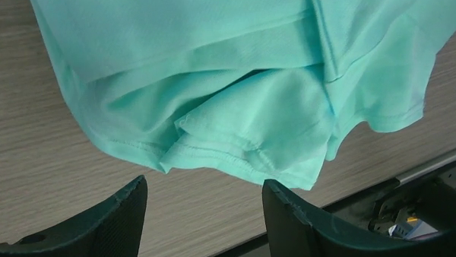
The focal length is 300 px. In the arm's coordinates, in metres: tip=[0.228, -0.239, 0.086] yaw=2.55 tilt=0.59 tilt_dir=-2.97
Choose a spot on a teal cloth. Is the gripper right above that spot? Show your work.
Teal cloth: pixel (156, 46)
Going straight down, the gripper lands at: (165, 134)
Error right in the picture ≈ -0.010 m
Error up in the picture ≈ 0.062 m
Picture right, in the arm's axes = (cos(yaw), sin(yaw)) = (cos(2.55), sin(2.55)) = (-0.830, 0.558)
Picture up, in the arm's axes = (-sin(yaw), cos(yaw)) = (-0.558, -0.830)
Move = error right × picture right + error up × picture up = -0.010 × (-0.830, 0.558) + 0.062 × (-0.558, -0.830) = (-0.026, -0.057) m
Target = tip + move = (0.228, -0.239) + (-0.026, -0.057) = (0.202, -0.296) m
Length of the move = √((-0.026)² + (-0.057)²) = 0.063 m
Lined up (within 0.02 m)? 0.063 ≥ 0.02, so no
